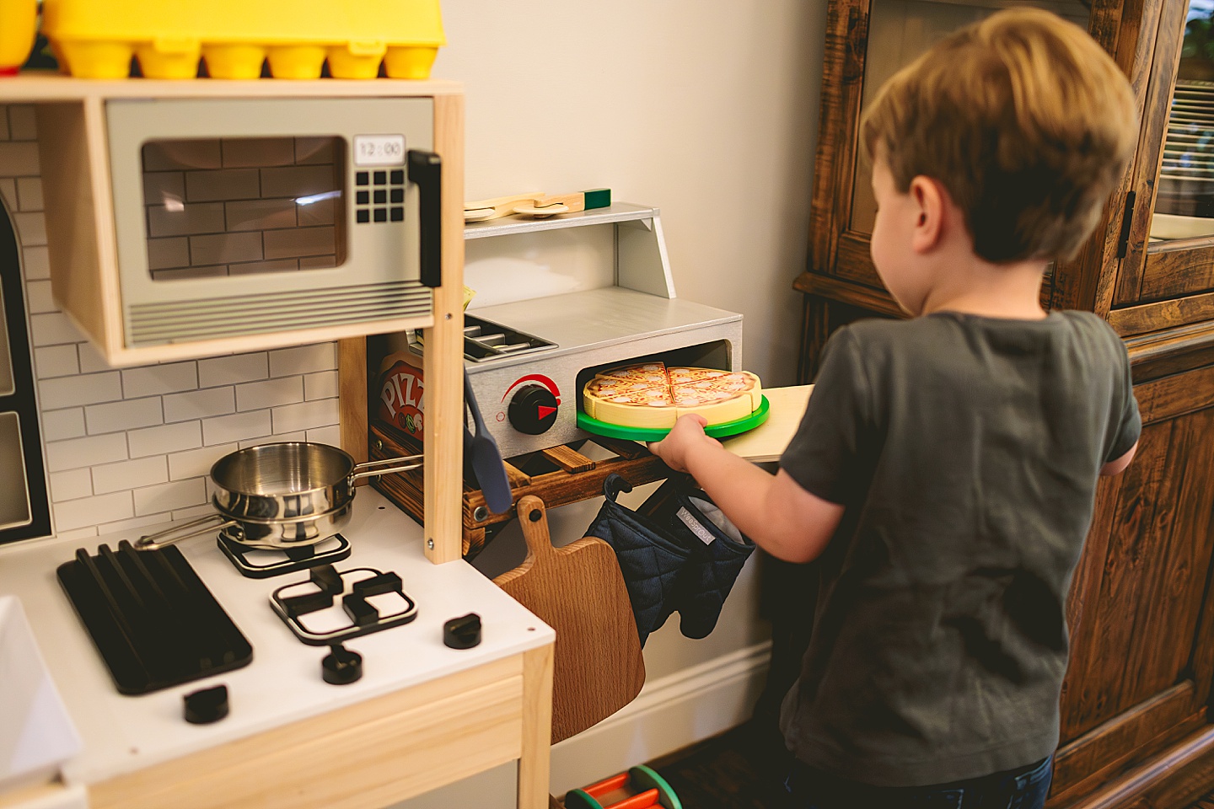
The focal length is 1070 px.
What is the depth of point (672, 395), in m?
1.552
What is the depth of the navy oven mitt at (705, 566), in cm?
154.7
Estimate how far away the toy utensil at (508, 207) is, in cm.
163.6
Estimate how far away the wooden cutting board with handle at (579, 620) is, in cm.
151.6
